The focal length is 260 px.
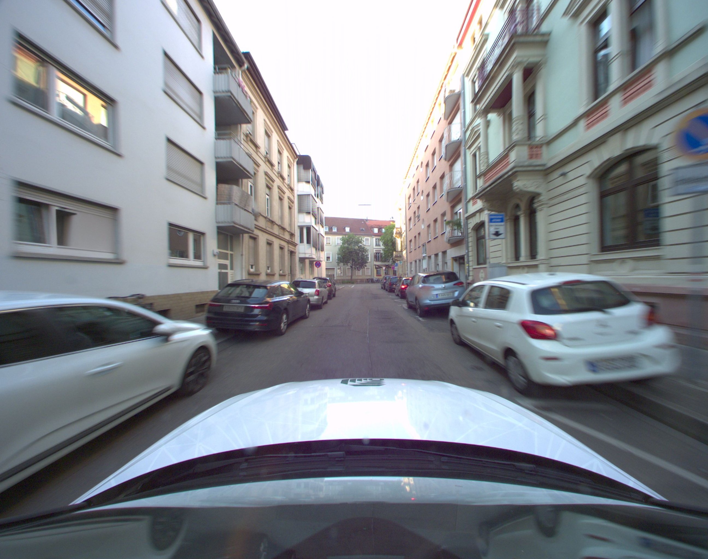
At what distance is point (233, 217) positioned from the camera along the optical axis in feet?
36.1

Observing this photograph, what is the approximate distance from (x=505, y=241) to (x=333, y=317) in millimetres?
7478

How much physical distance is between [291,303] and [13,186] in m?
5.68

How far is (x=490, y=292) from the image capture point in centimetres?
440

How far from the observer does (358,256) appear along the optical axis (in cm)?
5908

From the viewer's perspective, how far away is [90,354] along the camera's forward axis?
88.9 inches

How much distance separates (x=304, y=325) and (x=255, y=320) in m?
2.30

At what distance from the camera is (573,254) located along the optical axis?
7.35 meters

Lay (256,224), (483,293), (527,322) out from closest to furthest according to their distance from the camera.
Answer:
(527,322)
(483,293)
(256,224)

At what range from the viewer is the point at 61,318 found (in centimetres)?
219

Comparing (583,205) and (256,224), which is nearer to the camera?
(583,205)

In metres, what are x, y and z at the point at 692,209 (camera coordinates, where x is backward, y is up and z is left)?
(-4.65, 1.19, -5.86)

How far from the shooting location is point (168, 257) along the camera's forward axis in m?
8.33

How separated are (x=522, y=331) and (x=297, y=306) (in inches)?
264

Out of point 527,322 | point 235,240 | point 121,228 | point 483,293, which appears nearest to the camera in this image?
point 527,322

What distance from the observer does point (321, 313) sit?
450 inches

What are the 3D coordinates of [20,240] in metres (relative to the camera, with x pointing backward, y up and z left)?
(-4.77, 0.66, 6.10)

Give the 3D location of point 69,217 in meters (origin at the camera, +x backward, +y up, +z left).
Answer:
(-5.95, 1.35, 6.50)

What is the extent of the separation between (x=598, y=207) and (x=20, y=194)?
40.8ft

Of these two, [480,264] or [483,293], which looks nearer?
[483,293]

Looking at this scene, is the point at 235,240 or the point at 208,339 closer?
the point at 208,339

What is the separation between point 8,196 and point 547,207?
12.5 meters

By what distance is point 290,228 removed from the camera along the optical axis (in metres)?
22.6
